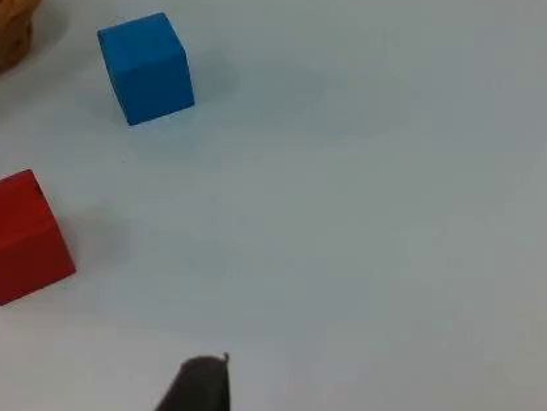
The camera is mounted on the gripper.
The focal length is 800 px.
Judging by eye, point <415, 219> is 19.3 inches from the camera.
From point <110, 181> to point <415, 219> it is 7.8 inches.
How much farther point <280, 99> is than point <38, 276> from the camera: 4.0 inches.
